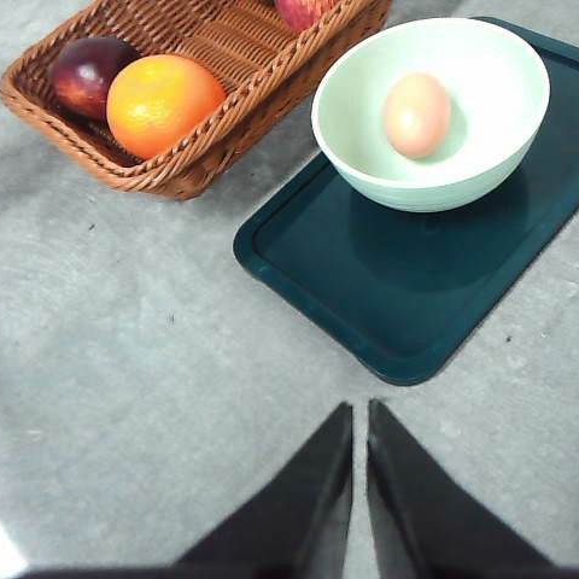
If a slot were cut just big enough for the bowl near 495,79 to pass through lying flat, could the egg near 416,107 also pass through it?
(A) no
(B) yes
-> B
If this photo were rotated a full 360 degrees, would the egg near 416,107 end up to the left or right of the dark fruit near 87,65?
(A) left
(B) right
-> B
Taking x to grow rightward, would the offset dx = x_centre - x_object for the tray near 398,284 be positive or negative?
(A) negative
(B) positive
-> A
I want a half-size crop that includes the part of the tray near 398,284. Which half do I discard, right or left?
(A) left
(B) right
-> A
